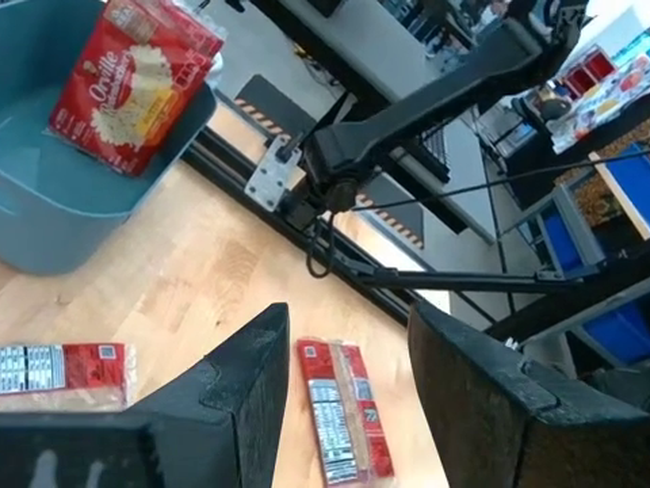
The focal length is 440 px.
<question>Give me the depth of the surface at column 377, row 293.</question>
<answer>About 665 millimetres from the camera.</answer>
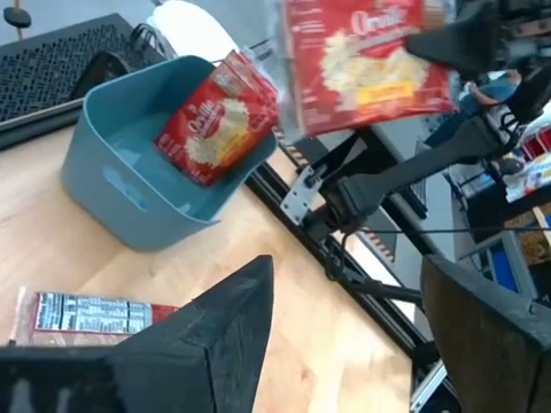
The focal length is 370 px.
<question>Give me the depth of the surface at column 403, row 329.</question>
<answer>About 772 millimetres from the camera.</answer>
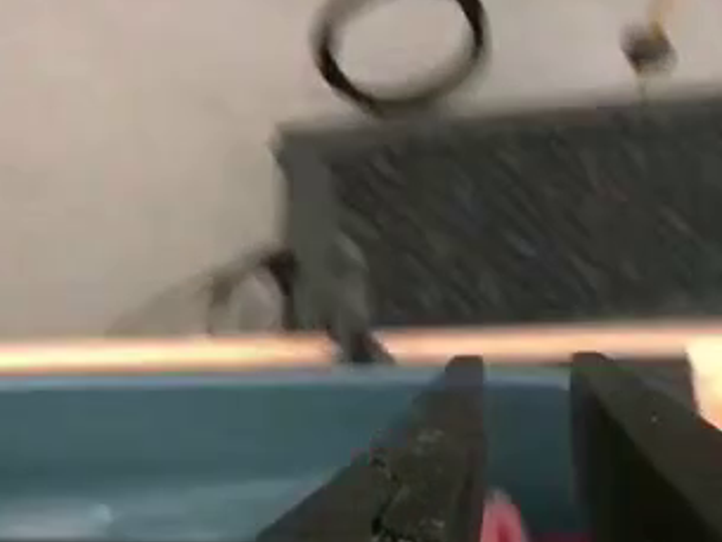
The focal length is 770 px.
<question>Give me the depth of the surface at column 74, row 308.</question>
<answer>About 1127 millimetres from the camera.</answer>
